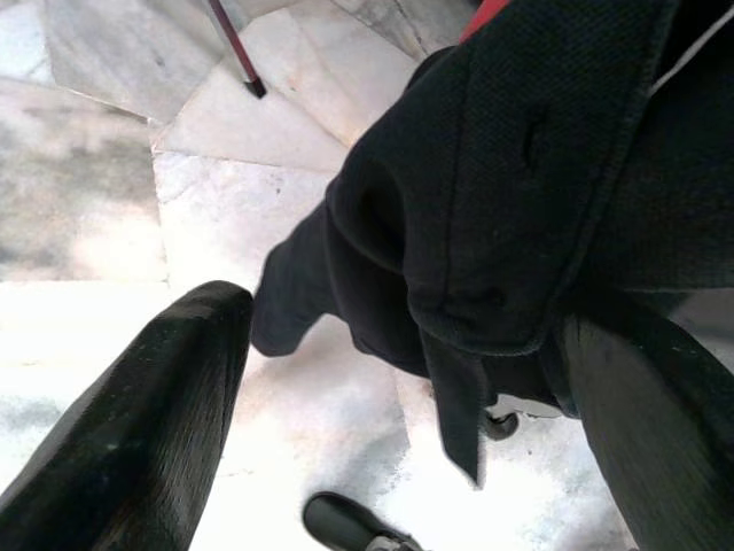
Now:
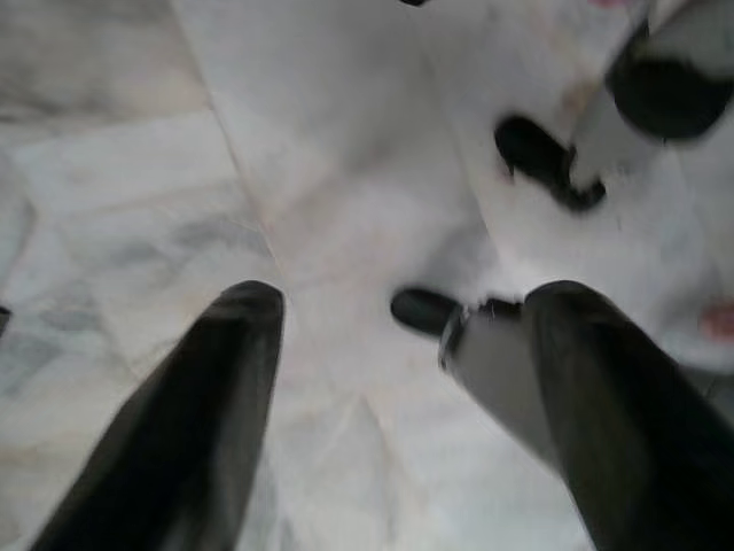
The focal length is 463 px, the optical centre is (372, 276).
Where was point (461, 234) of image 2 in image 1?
[384, 442]
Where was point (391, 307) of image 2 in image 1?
[304, 513]
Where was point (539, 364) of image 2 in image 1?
on the gripper
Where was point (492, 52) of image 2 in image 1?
hidden
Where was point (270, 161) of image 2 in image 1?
hidden
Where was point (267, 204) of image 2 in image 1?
hidden
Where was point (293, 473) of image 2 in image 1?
out of view
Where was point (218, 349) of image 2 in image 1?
on the gripper
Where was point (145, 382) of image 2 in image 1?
on the gripper
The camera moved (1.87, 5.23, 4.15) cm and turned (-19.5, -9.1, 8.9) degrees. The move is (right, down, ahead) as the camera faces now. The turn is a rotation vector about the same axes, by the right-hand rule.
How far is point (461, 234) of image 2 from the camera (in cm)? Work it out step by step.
Same point in image 1: (384, 442)
Lens distortion: small
Corrected for the turn = (384, 442) rotated by (19.5, 9.1, -8.9) degrees = (469, 270)
Shift in y = 270 - 234 = 36 px
Pixels from centre = 270 - 276 = -6 px
Depth = (focal length * move down - pixels from centre * move ahead) / shift = (463 * 5.23 - (-6) * 4.15) / 36 = (2421.49 - (-24.9)) / 36 = 2446.39 / 36 = 68.0 cm
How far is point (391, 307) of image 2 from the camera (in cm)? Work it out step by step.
Same point in image 1: (304, 513)
Lens distortion: small
Corrected for the turn = (304, 513) rotated by (19.5, 9.1, -8.9) degrees = (403, 339)
Shift in y = 339 - 307 = 32 px
Pixels from centre = 339 - 276 = 63 px
Depth = (focal length * move down - pixels from centre * move ahead) / shift = (463 * 5.23 - 63 * 4.15) / 32 = (2421.49 - 261.45) / 32 = 2160.04 / 32 = 67.5 cm
